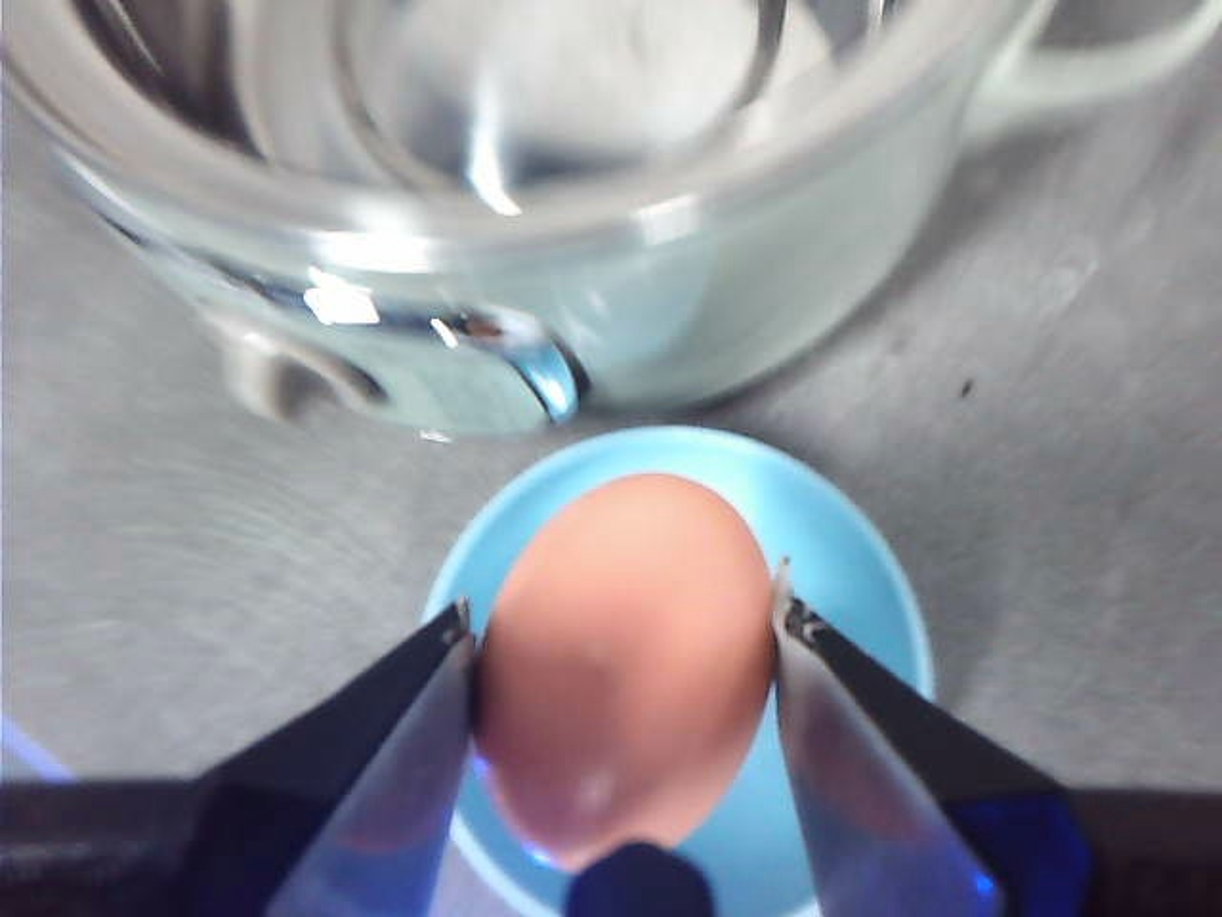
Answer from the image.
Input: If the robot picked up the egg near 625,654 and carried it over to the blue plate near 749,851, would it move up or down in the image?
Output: Down
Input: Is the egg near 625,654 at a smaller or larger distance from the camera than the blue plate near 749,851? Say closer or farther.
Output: Closer
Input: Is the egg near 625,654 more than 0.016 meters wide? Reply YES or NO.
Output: YES
